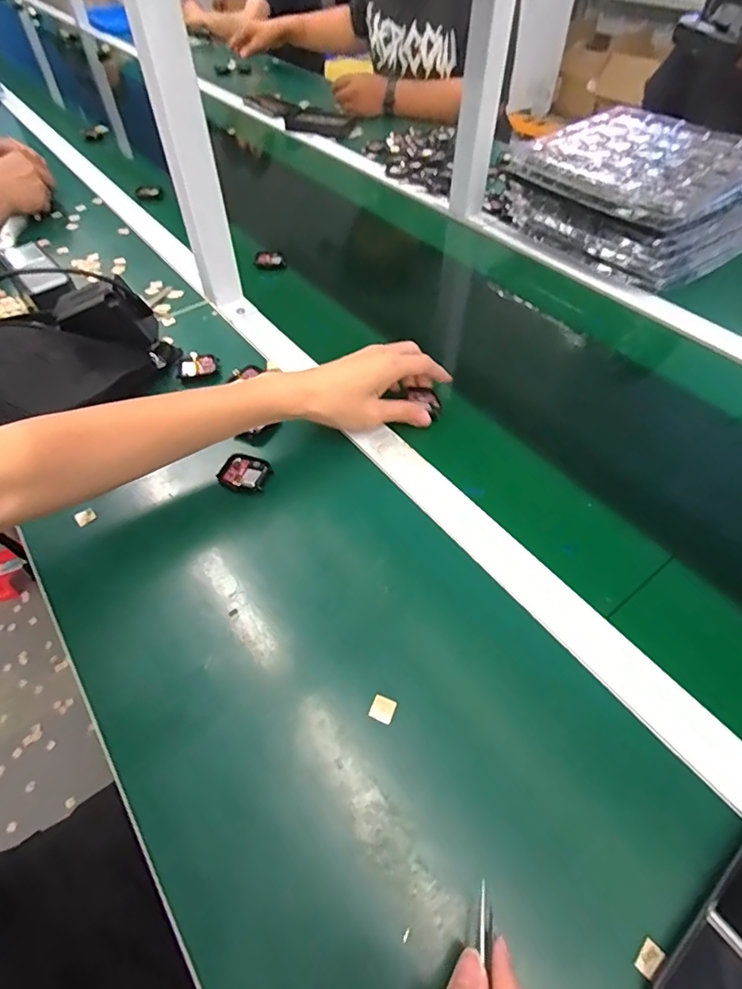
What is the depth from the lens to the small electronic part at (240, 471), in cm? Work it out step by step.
Opposite edges: (217, 474), (271, 473)
True span across the line of sight ≈ 5.2 cm
Span in pixels = sqrt((271 - 217)^2 + (474 - 473)^2) = 54 px
Focal length ≈ 500 px
Distance = focal length * true span / span in pixels = 500 * 5.2 / 54 = 48.1 cm
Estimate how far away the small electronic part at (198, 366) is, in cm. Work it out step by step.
Opposite edges: (177, 368), (219, 368)
True span across the line of sight ≈ 4.9 cm
Span in pixels = 219 - 177 = 42 px
Distance = focal length * true span / span in pixels = 500 * 4.9 / 42 = 58.3 cm
